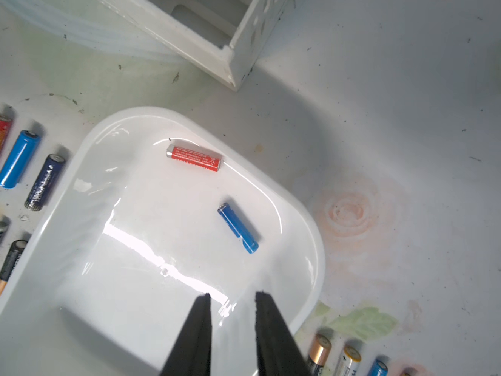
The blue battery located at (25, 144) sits 21 cm from the gripper's fingertips.
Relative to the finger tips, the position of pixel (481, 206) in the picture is higher.
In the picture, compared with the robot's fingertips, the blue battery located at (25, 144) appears higher.
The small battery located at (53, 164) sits 20 cm from the gripper's fingertips.
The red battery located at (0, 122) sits 24 cm from the gripper's fingertips.
